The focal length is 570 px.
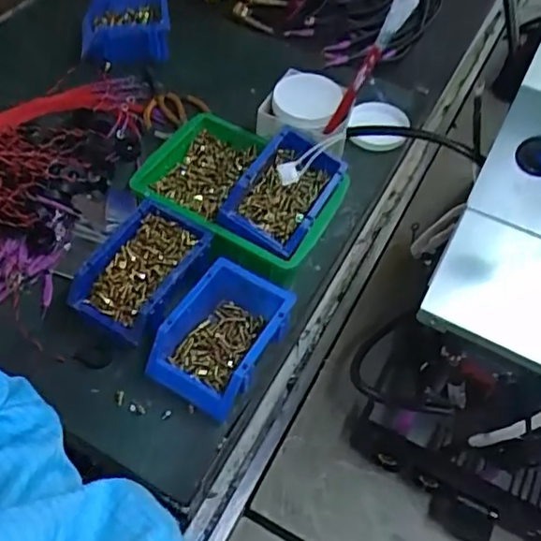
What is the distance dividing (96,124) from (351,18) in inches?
23.93

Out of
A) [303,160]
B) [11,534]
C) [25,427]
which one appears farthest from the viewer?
[303,160]

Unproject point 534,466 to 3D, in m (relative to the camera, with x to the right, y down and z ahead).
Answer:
(0.289, 0.215, 0.629)

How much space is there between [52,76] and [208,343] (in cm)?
60.7

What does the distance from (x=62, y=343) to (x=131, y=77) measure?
0.49 meters

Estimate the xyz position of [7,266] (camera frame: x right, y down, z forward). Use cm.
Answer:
(-33.1, -0.5, 72.2)

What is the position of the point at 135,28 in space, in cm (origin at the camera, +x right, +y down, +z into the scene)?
(-23.3, -41.7, 98.9)

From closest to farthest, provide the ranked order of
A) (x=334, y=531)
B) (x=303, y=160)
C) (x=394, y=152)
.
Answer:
(x=303, y=160) < (x=334, y=531) < (x=394, y=152)

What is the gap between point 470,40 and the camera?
1.20m

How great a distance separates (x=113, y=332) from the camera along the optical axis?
663mm

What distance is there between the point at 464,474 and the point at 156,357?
0.34m

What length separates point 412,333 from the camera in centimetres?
66.0

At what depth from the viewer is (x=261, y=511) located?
0.61 meters

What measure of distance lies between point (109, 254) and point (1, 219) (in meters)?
0.15

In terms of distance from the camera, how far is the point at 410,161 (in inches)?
38.38

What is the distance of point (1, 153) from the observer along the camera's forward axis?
2.529ft

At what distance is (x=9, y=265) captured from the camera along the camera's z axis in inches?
28.39

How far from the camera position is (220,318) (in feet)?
2.32

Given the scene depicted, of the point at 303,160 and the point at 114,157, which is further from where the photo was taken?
the point at 114,157

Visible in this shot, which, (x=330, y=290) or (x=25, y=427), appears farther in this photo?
(x=330, y=290)

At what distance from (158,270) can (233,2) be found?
640mm

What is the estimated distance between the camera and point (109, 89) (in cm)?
97.6

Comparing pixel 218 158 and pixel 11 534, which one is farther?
pixel 218 158
